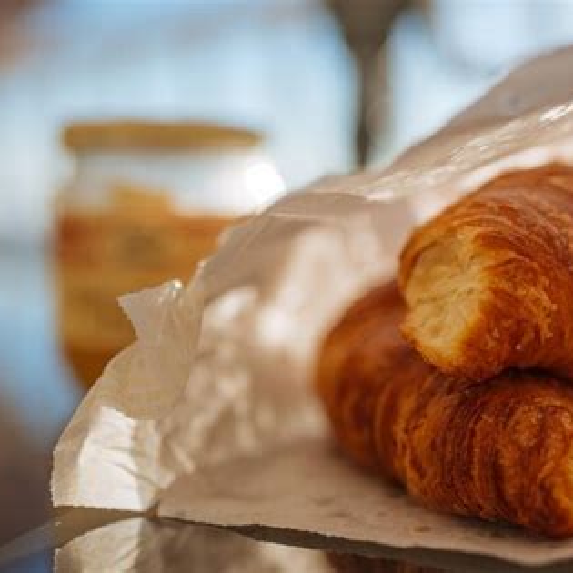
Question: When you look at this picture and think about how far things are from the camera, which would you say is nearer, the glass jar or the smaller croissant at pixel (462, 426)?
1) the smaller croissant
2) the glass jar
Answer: 1

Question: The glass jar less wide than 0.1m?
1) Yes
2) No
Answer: 1

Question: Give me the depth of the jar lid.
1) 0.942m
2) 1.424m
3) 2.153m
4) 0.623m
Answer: 4

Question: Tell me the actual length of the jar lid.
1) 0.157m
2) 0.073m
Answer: 2

